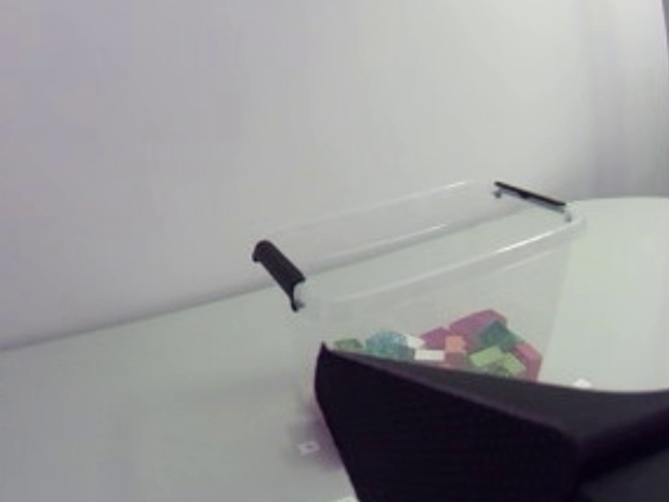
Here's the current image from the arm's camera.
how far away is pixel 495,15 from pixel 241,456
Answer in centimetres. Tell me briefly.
The 3D distance between pixel 241,456 and pixel 495,15 comes to 86.2 cm.
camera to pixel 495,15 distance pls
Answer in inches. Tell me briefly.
Pixel 495,15 is at a depth of 35.8 in.
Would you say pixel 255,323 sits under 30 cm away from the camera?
nope
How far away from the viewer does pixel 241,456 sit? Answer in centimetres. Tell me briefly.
The camera sees pixel 241,456 at a depth of 47.0 cm.
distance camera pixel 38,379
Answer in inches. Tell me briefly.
The z-distance from the camera to pixel 38,379 is 23.5 in.
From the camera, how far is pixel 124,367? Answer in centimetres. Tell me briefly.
Along the camera's viewing axis, pixel 124,367 is 62.5 cm out.
